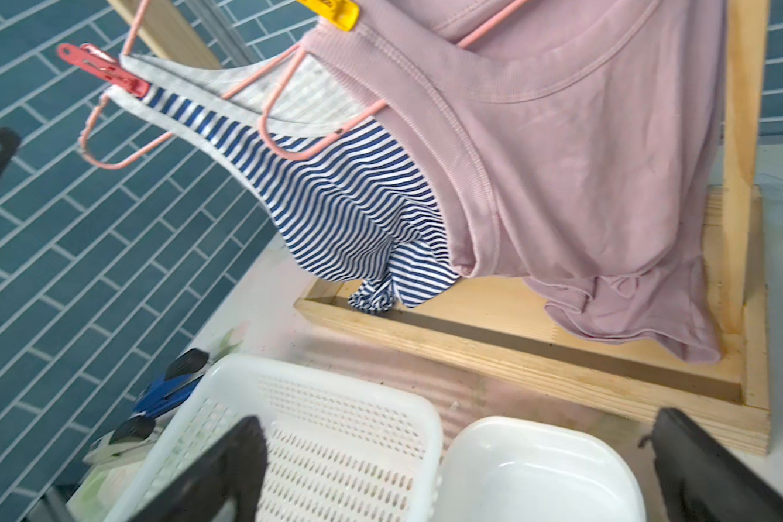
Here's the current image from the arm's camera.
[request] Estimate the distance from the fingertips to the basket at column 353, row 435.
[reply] 0.420 meters
